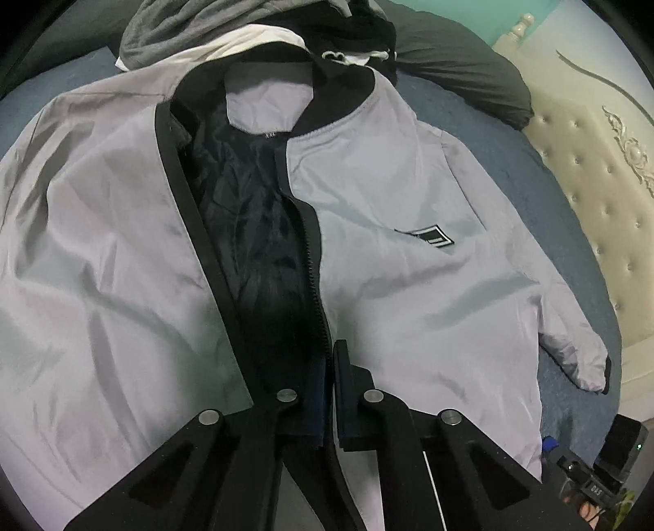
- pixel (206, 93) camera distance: 174 millimeters.
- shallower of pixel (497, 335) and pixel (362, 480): Pixel (362, 480).
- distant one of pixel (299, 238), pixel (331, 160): Pixel (331, 160).
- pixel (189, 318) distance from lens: 114 millimeters.
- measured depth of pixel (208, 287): 124 millimeters.
